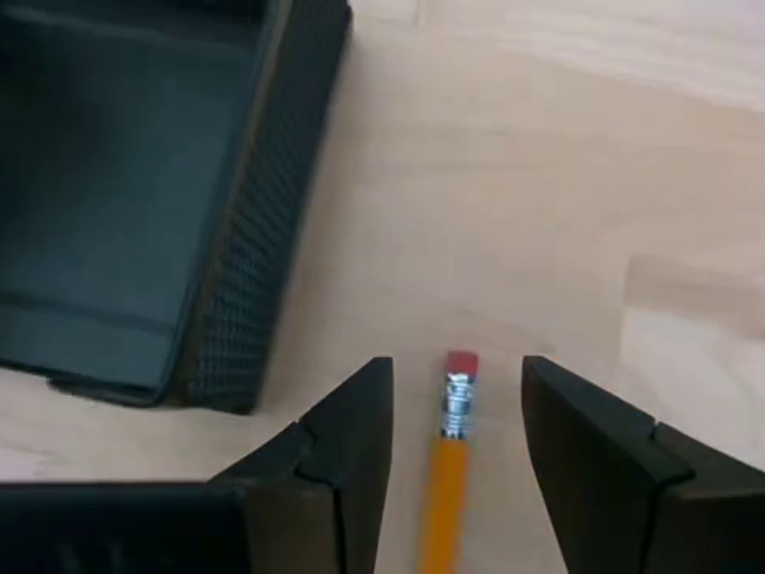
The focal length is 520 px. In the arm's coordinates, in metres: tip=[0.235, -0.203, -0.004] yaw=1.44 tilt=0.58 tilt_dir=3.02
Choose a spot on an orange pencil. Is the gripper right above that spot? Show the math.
Orange pencil: at (447, 467)
Where the gripper would land: (452, 380)
Gap right in the image ≈ -0.001 m
Gap up in the image ≈ -0.019 m
Image right, in the arm's axes = (cos(yaw), sin(yaw)) = (cos(1.44), sin(1.44)) = (0.130, 0.991)
Image up, in the arm's axes = (-sin(yaw), cos(yaw)) = (-0.991, 0.130)
Move = gap right × image right + gap up × image up = -0.001 × (0.130, 0.991) + (-0.019) × (-0.991, 0.130) = (0.019, -0.003) m
Target = tip + move = (0.235, -0.203) + (0.019, -0.003) = (0.254, -0.206) m
Distance to move = √(0.019² + (-0.003)²) = 0.019 m
Lined up (within 0.02 m)? 0.019 < 0.02, so yes
